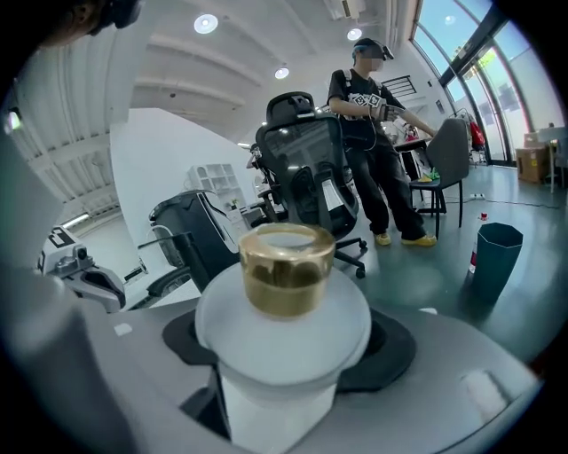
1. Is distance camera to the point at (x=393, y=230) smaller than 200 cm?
Yes
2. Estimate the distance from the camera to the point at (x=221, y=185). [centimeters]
Approx. 254 cm
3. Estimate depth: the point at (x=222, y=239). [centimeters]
Approx. 128 cm
